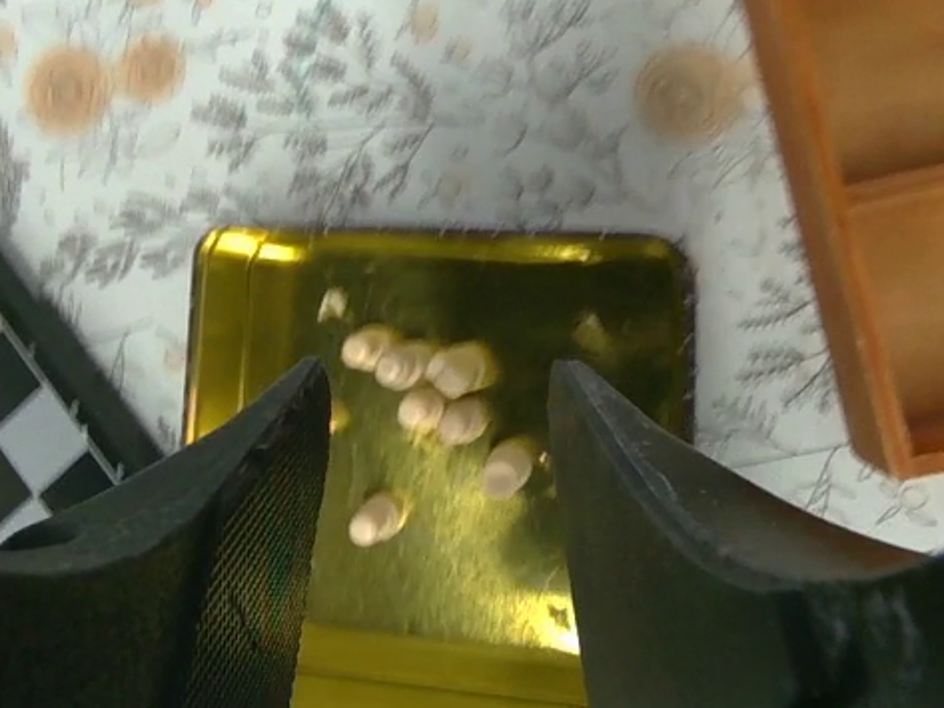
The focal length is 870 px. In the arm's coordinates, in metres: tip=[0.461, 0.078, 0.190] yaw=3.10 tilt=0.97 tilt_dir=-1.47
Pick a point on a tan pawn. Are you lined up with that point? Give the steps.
Tan pawn: at (464, 365)
Where the gripper would land if lowered vertically: (541, 358)
Gap right in the picture ~ -0.024 m
Gap up in the picture ~ -0.002 m
Picture right, in the arm's axes = (cos(yaw), sin(yaw)) = (cos(3.10), sin(3.10)) = (-0.999, 0.042)
Picture up, in the arm's axes = (-sin(yaw), cos(yaw)) = (-0.042, -0.999)
Move = gap right * picture right + gap up * picture up = -0.024 * (-0.999, 0.042) + (-0.002) * (-0.042, -0.999) = (0.024, 0.001) m
Target = tip + move = (0.461, 0.078) + (0.024, 0.001) = (0.485, 0.079) m
Distance to move = sqrt(0.024**2 + 0.001**2) = 0.024 m
Lined up (within 0.02 m)? 0.024 >= 0.02, so no
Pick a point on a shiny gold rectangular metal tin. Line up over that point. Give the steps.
Shiny gold rectangular metal tin: at (440, 639)
Where the gripper would land if lowered vertically: (541, 358)
Gap right in the picture ~ -0.040 m
Gap up in the picture ~ -0.107 m
Picture right, in the arm's axes = (cos(yaw), sin(yaw)) = (cos(3.10), sin(3.10)) = (-0.999, 0.042)
Picture up, in the arm's axes = (-sin(yaw), cos(yaw)) = (-0.042, -0.999)
Move = gap right * picture right + gap up * picture up = -0.040 * (-0.999, 0.042) + (-0.107) * (-0.042, -0.999) = (0.044, 0.105) m
Target = tip + move = (0.461, 0.078) + (0.044, 0.105) = (0.505, 0.183) m
Distance to move = sqrt(0.044**2 + 0.105**2) = 0.114 m
Lined up to begin with (within 0.02 m)? 0.114 >= 0.02, so no
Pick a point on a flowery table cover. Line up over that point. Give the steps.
Flowery table cover: at (292, 2)
Where the gripper would land if lowered vertically: (541, 358)
Gap right in the picture ~ -0.102 m
Gap up in the picture ~ 0.147 m
Picture right, in the arm's axes = (cos(yaw), sin(yaw)) = (cos(3.10), sin(3.10)) = (-0.999, 0.042)
Picture up, in the arm's axes = (-sin(yaw), cos(yaw)) = (-0.042, -0.999)
Move = gap right * picture right + gap up * picture up = -0.102 * (-0.999, 0.042) + 0.147 * (-0.042, -0.999) = (0.096, -0.151) m
Target = tip + move = (0.461, 0.078) + (0.096, -0.151) = (0.557, -0.073) m
Distance to move = sqrt(0.096**2 + (-0.151)**2) = 0.179 m
Lined up to begin with (within 0.02 m)? 0.179 >= 0.02, so no
